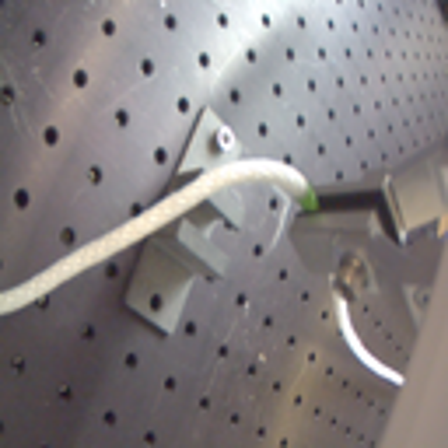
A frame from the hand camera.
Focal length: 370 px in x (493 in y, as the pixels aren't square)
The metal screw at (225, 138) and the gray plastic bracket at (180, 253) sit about 57 mm from each other.
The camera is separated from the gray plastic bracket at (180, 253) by 171 mm.
